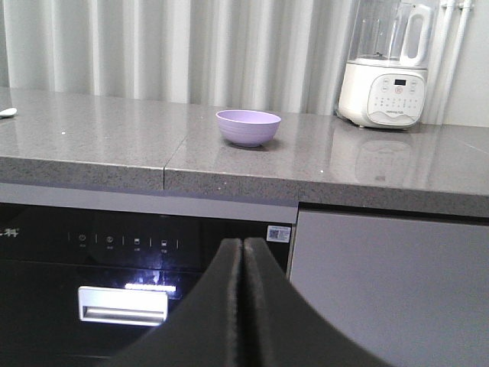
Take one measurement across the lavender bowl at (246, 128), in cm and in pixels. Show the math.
Actual span ≈ 11.5 cm
Endpoints: (219, 128), (277, 128)
Span in the image = 277 − 219 = 58 px
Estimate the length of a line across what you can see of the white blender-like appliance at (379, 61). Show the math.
Actual span ≈ 21.4 cm
Endpoints: (348, 57), (426, 67)
Span in the image = √((426 − 348)² + (67 − 57)²) = 79 px
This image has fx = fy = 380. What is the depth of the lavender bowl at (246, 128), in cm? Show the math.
Depth = focal length × actual span ÷ span in the image = 380 × 11.5 ÷ 58 = 75.3 cm
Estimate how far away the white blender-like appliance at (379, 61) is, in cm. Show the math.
Depth = focal length × actual span ÷ span in the image = 380 × 21.4 ÷ 79 = 102.9 cm
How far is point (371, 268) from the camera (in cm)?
68.0
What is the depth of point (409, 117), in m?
1.014
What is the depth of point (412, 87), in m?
0.989
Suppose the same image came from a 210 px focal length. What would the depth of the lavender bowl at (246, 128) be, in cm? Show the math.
Depth = focal length × actual span ÷ span in the image = 210 × 11.5 ÷ 58 = 41.6 cm
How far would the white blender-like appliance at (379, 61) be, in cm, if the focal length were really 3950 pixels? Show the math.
Depth = focal length × actual span ÷ span in the image = 3950 × 21.4 ÷ 79 = 1070.0 cm
